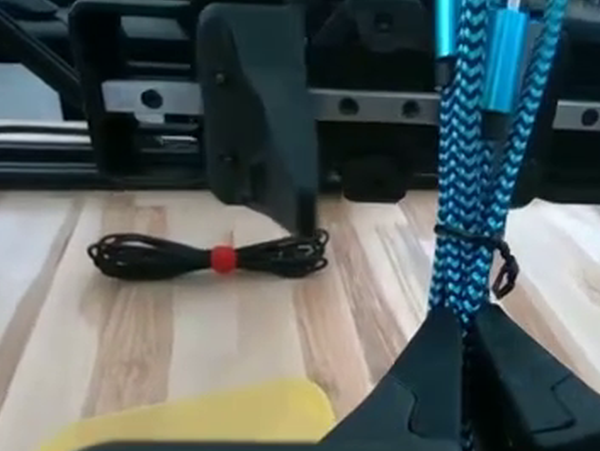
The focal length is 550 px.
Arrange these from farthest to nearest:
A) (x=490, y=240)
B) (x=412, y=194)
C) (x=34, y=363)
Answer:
(x=412, y=194), (x=34, y=363), (x=490, y=240)

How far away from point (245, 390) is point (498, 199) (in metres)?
0.227

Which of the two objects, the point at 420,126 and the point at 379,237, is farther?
the point at 379,237

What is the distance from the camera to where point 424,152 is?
20.0 cm

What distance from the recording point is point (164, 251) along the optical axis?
0.489 m

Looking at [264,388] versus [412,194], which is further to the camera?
[412,194]

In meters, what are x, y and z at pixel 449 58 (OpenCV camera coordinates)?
(0.029, -0.032, 0.105)

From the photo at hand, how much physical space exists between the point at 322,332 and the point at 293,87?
303mm

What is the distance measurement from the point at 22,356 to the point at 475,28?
0.410 metres

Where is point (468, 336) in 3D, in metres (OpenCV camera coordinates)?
(0.029, 0.019, 0.092)

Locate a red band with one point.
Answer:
[221,257]

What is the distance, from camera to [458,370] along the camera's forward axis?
0.077 metres

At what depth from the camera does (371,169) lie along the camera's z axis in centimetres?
20.5

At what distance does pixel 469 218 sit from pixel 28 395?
36.8cm

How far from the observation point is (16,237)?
1.829ft

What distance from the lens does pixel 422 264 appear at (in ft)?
1.721

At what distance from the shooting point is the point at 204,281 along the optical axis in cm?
49.4

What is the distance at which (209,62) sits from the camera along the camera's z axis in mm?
170
